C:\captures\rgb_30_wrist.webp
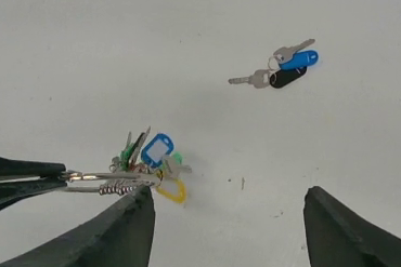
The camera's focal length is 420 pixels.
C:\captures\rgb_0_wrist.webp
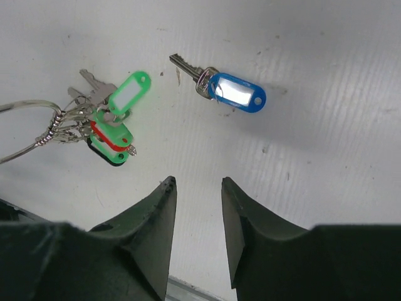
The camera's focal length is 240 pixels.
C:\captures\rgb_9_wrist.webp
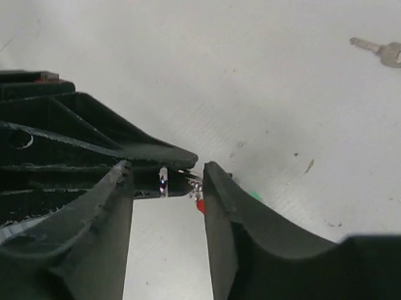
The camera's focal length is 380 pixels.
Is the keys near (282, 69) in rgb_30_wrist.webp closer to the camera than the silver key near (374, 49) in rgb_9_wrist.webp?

nope

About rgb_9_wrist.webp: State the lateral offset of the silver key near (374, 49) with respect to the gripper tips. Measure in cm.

right by 19.6 cm

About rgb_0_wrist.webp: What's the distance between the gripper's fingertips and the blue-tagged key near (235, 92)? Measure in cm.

8.7 cm

